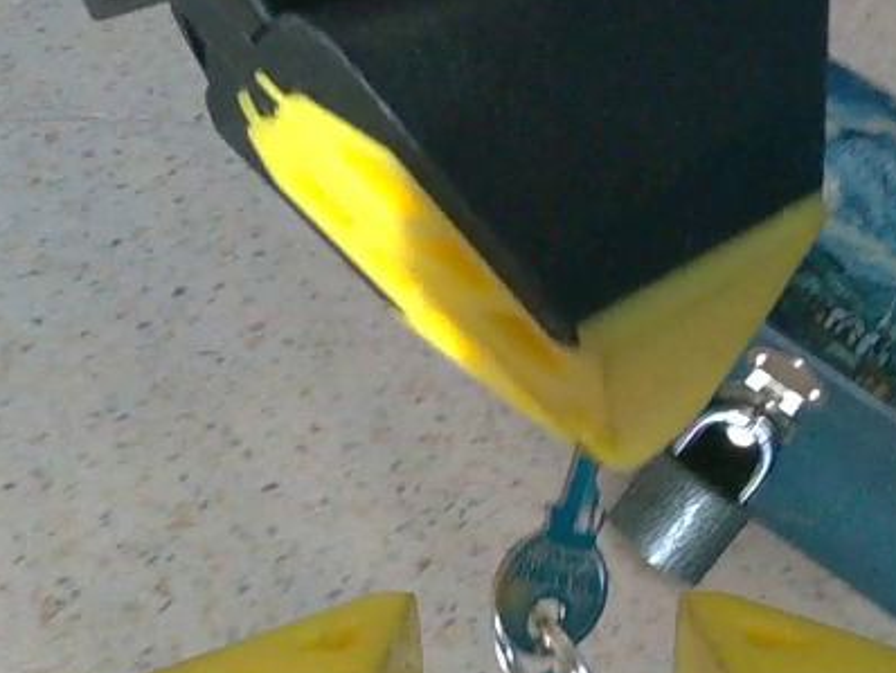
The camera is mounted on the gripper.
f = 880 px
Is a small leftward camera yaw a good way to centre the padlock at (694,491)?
no
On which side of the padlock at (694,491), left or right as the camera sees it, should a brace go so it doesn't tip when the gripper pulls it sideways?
left
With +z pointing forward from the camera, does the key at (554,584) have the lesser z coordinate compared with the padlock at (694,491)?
yes
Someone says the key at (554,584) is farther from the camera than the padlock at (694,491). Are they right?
no
